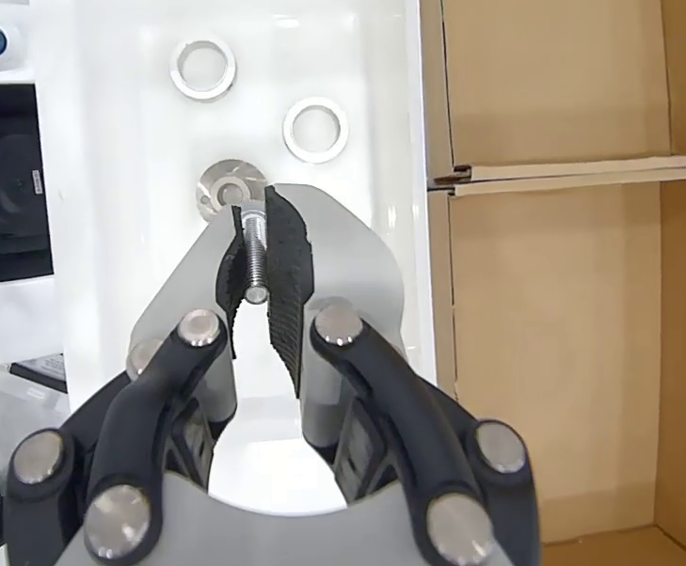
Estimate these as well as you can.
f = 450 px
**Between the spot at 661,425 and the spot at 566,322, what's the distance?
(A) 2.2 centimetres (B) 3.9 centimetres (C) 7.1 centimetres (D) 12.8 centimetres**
D

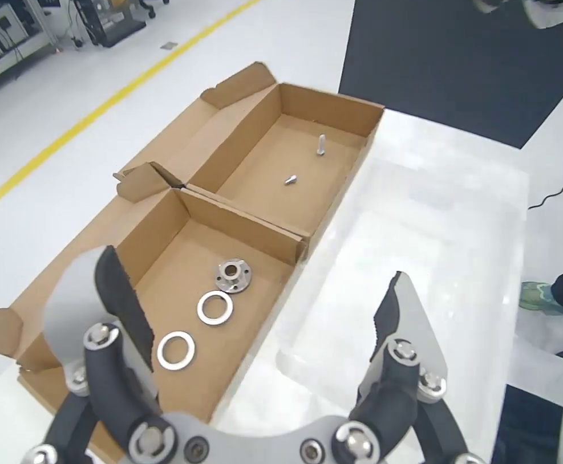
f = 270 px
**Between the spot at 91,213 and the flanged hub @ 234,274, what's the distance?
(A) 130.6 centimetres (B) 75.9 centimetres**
A

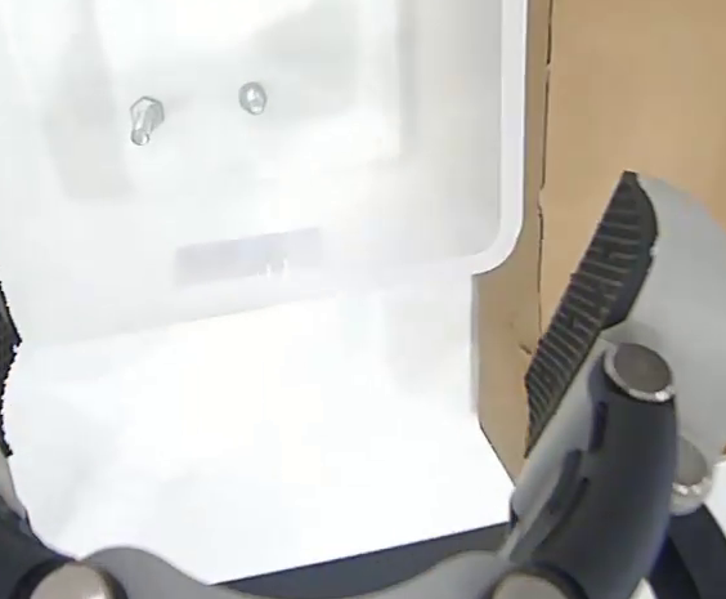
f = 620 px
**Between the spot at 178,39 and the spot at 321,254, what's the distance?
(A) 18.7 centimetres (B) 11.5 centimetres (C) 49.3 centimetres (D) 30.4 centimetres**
B

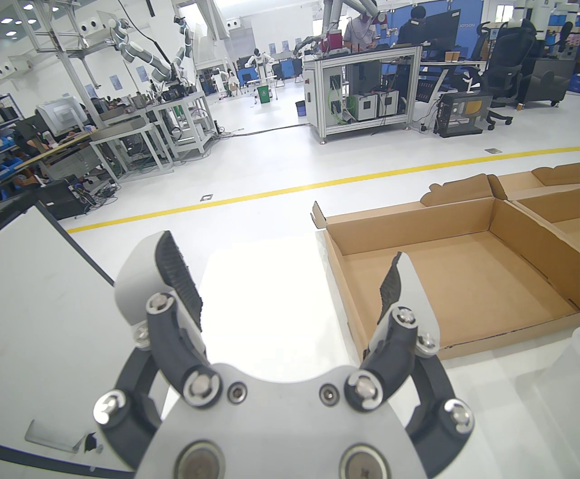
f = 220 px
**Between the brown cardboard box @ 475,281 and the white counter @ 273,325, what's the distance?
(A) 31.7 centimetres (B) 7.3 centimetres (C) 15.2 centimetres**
A

